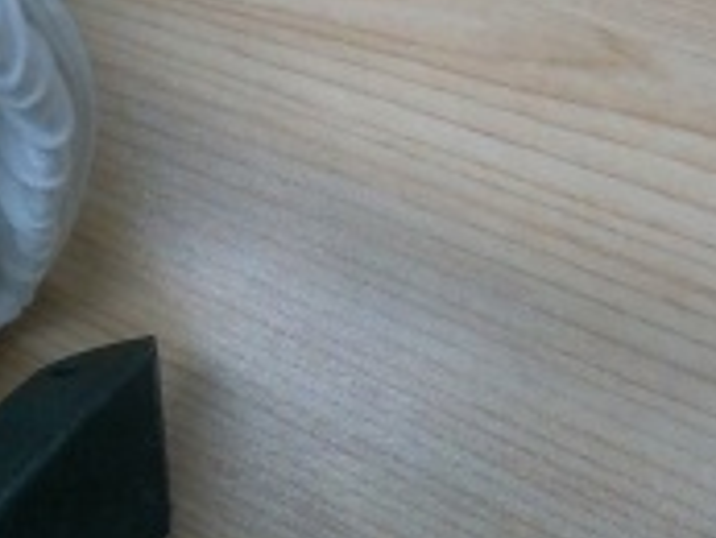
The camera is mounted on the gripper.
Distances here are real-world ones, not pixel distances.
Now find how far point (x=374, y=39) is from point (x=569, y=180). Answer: about 1.6 inches
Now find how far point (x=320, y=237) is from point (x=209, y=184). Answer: about 0.7 inches
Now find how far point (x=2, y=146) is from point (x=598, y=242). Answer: about 2.9 inches
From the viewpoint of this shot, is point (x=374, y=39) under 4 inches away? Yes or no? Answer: no
